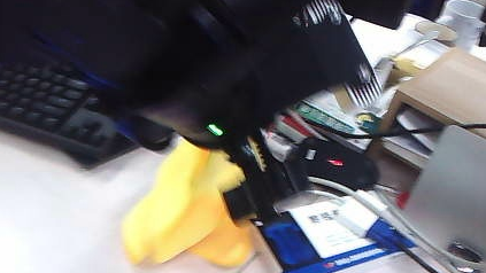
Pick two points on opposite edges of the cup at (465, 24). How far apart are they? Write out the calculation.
Real size ≈ 8.2 cm
Endpoints: (441, 14), (482, 31)
Apparent size = √((482 − 441)² + (31 − 14)²) = 44 px
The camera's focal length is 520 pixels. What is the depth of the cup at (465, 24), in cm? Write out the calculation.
Depth = focal length × real size / apparent size = 520 × 8.2 / 44 = 96.9 cm
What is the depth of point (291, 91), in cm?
32.1
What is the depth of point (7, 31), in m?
0.207
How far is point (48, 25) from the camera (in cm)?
21.0
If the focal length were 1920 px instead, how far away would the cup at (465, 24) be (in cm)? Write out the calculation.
Depth = focal length × real size / apparent size = 1920 × 8.2 / 44 = 357.8 cm
